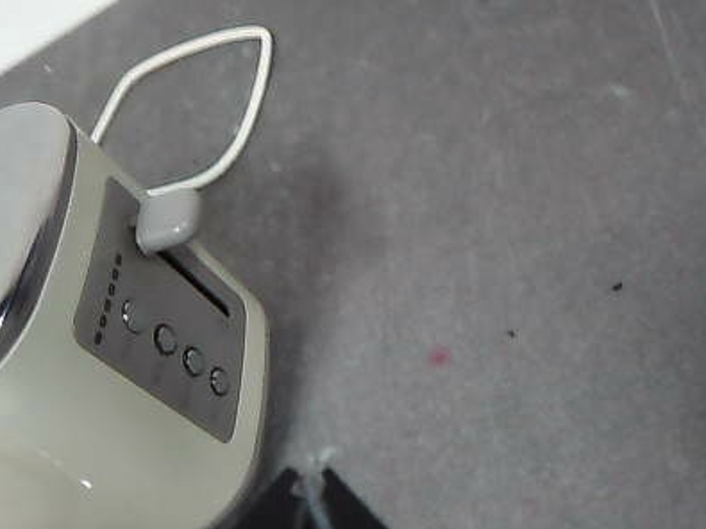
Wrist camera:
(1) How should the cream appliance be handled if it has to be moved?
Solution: Unplug it, then hold its sides
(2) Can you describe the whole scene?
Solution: A cream toaster with a shiny metal top sits at the left, its grey side panel showing a lever, a slot and a row of round buttons. A white cord loops behind it on a grey surface, which has a small red spot and a few dark specks. Part of a dark gripper shows at the bottom edge.
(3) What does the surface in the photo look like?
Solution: Flat, grey and slightly marked
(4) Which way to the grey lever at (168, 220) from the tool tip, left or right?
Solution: Left
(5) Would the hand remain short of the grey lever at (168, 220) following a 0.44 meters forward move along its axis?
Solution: Nope
